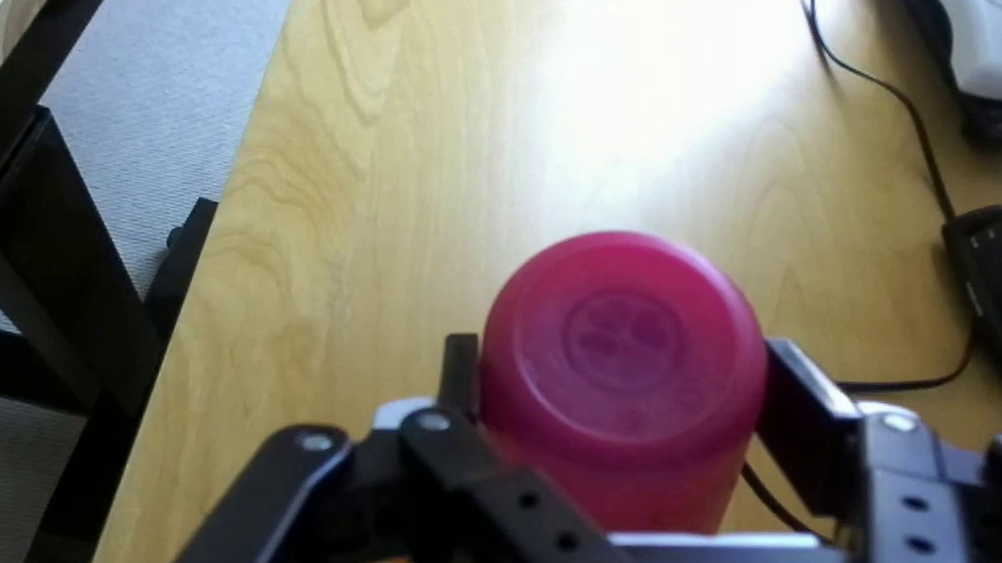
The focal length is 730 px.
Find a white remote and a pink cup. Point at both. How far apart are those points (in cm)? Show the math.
White remote: pixel (983, 19), depth: about 44.8 cm
Pink cup: pixel (620, 349), depth: about 15.3 cm
Offset across the image: about 33.3 cm
Depth offset = 44.8 - 15.3 = 29.5 cm
Distance = sqrt(offset across the image^2 + depth offset^2) = sqrt(33.3^2 + 29.5^2) = 44.5 cm
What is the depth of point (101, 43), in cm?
131.5
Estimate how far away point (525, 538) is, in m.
0.086
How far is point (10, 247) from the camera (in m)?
0.525
